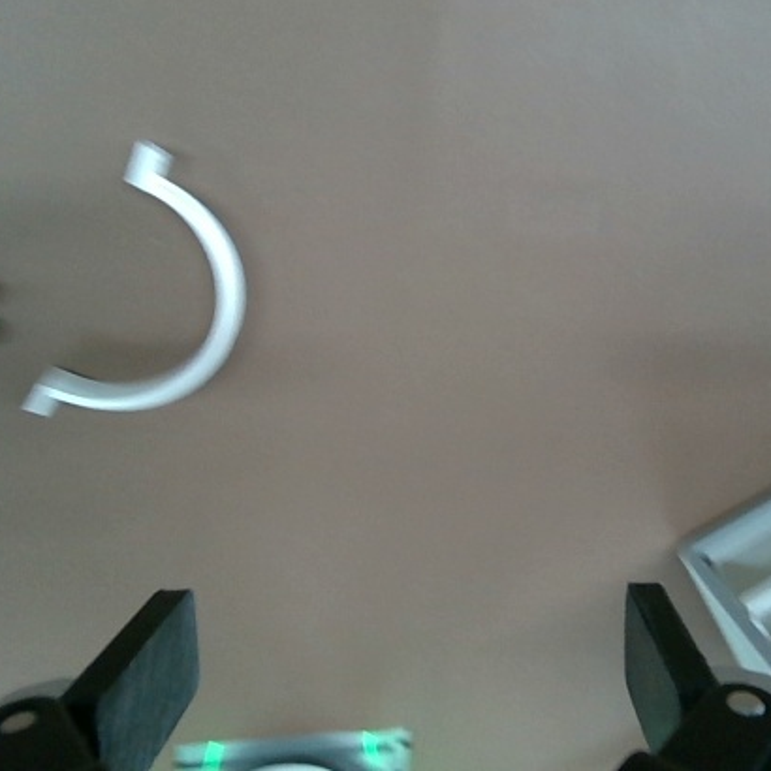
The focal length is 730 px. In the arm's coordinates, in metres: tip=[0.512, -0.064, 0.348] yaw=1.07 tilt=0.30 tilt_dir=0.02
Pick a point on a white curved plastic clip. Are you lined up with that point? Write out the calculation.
White curved plastic clip: pixel (147, 170)
Where the gripper would land: (364, 243)
Offset right in the image: about -0.134 m
Offset up in the image: about 0.057 m
Image right, in the arm's axes = (cos(yaw), sin(yaw)) = (cos(1.07), sin(1.07)) = (0.480, 0.877)
Image up, in the arm's axes = (-sin(yaw), cos(yaw)) = (-0.877, 0.480)
Move = offset right * image right + offset up * image up = -0.134 * (0.480, 0.877) + 0.057 * (-0.877, 0.480) = (-0.114, -0.090) m
Target = tip + move = (0.512, -0.064) + (-0.114, -0.090) = (0.398, -0.154) m
Distance to move = sqrt((-0.114)^2 + (-0.090)^2) = 0.145 m
Lined up (within 0.02 m)? 0.145 >= 0.02, so no
